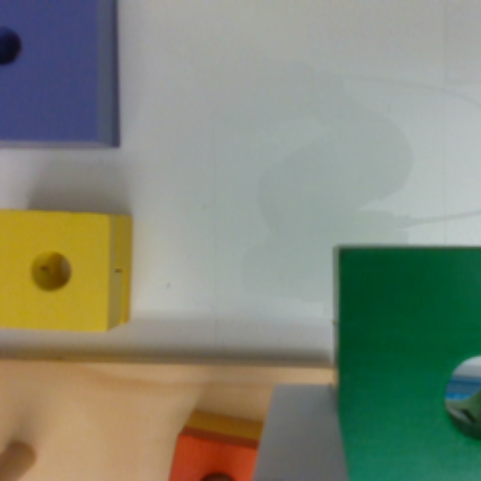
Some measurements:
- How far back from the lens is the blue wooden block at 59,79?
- 0.26m
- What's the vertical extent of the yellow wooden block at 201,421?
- 0.04m
